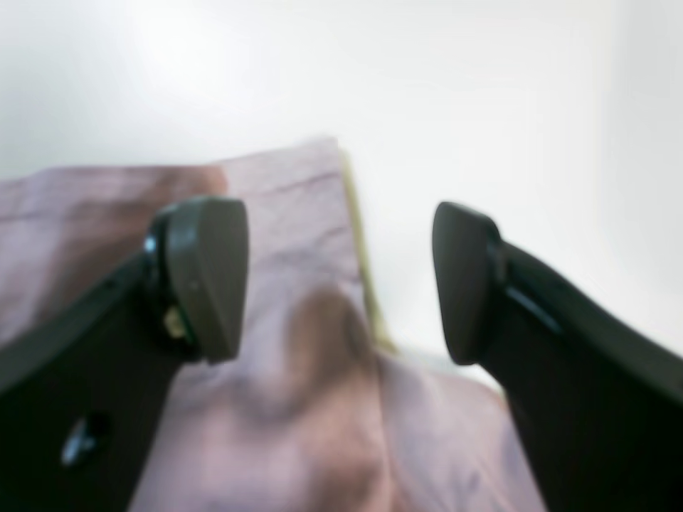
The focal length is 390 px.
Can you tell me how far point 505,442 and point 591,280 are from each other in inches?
2.93

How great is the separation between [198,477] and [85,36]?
19.5 cm

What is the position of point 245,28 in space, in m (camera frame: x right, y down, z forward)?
(-0.040, -0.096, 0.163)

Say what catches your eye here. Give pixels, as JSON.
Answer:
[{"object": "t-shirt", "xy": [25, 235]}]

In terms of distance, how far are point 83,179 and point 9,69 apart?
6.2 cm

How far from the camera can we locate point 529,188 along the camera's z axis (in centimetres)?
16.0

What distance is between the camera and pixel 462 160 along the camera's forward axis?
0.161 meters

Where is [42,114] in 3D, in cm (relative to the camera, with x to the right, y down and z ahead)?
(-12.9, -6.1, 16.6)

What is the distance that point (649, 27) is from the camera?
15.9 cm

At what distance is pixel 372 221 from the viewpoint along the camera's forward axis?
0.161m

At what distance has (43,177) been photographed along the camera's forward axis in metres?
0.162

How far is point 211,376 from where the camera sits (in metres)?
0.165

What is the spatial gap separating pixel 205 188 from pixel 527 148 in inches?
5.28

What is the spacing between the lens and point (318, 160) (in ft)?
0.531

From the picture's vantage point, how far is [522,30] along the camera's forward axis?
0.162 m
